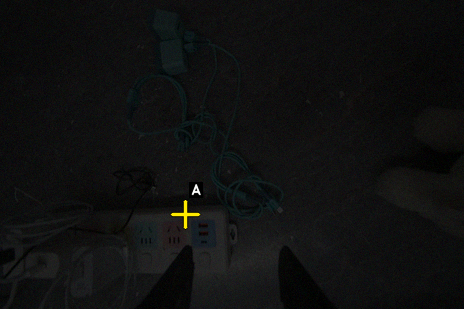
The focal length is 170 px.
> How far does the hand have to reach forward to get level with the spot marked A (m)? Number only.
0.119
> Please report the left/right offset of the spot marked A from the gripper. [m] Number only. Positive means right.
-0.069
